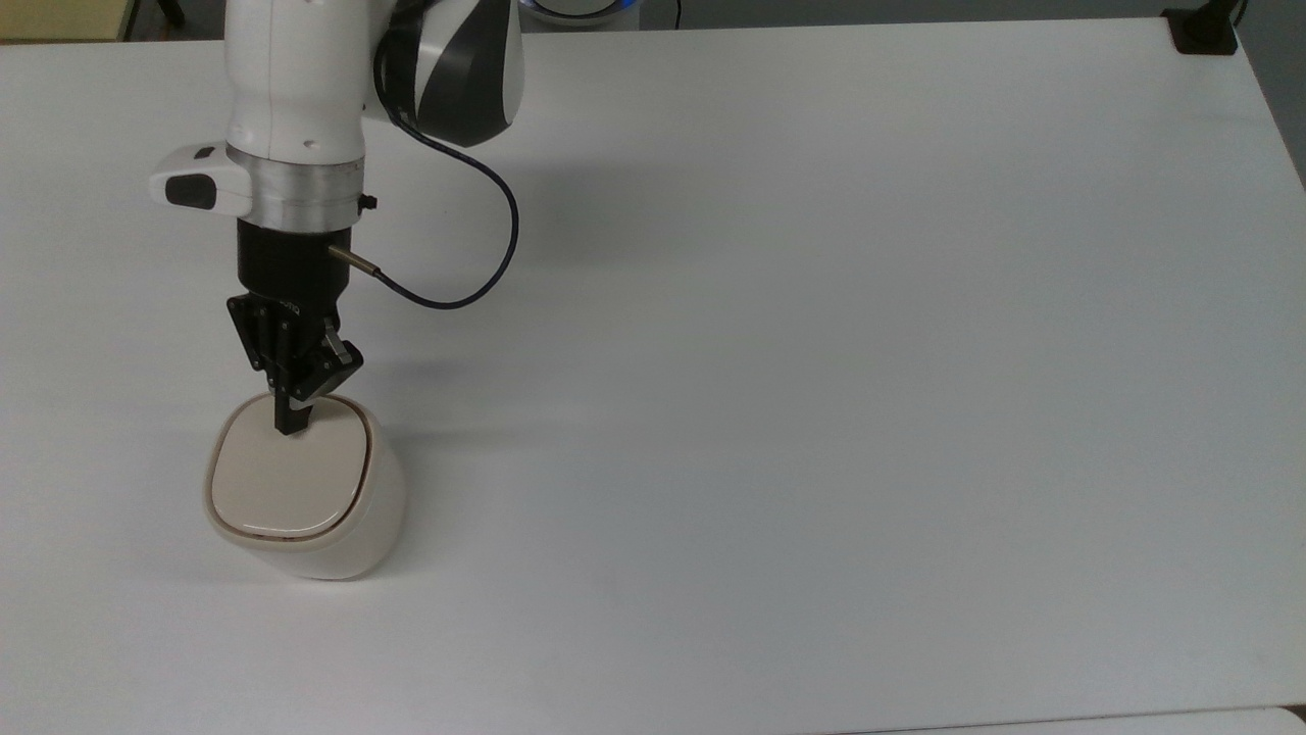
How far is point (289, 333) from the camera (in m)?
0.651
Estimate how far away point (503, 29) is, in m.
0.637
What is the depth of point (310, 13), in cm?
53.8
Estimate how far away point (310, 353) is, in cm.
66.5
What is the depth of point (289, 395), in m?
0.685
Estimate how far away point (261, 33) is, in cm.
53.9
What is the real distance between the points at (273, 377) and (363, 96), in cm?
23.0
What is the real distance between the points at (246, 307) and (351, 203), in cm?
14.6
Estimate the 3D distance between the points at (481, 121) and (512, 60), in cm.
4.8
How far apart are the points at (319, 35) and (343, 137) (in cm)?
6.7
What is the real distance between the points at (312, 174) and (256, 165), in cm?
3.4
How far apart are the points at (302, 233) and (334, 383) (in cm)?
12.0
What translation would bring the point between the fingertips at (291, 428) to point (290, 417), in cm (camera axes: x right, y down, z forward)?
0.6, -1.0, -1.7
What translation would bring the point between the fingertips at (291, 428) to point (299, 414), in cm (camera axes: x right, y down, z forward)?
1.3, -1.1, -1.7
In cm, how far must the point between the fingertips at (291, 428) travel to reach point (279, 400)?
3.1
